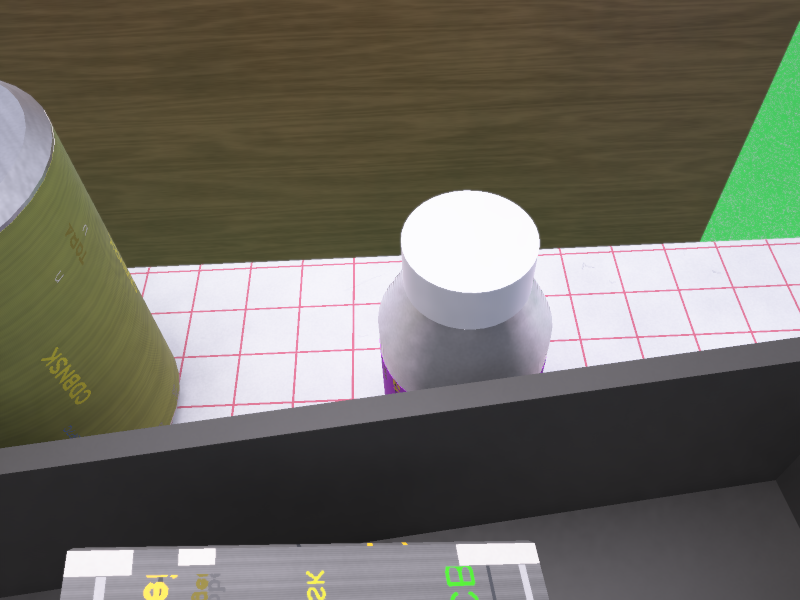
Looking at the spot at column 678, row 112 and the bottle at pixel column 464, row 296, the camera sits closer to the bottle at pixel column 464, row 296.
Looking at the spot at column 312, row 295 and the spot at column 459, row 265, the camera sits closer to the spot at column 459, row 265.
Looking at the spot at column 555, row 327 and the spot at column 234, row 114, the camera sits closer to the spot at column 555, row 327.
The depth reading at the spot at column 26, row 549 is 17.4 cm.
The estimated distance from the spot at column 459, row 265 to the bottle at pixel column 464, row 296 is 0.7 cm.
